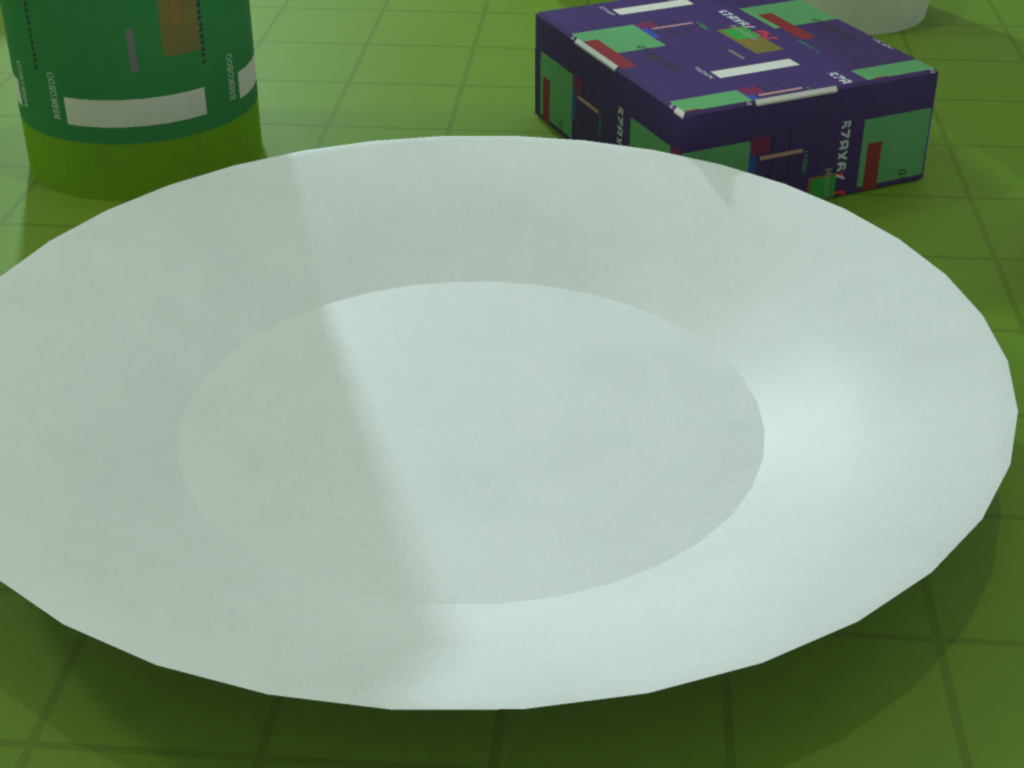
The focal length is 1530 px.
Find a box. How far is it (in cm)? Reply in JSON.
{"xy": [738, 89], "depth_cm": 36.0}
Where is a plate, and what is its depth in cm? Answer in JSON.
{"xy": [484, 422], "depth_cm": 28.5}
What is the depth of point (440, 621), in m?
0.23
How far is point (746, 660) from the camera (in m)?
0.20
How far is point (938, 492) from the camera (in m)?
0.24
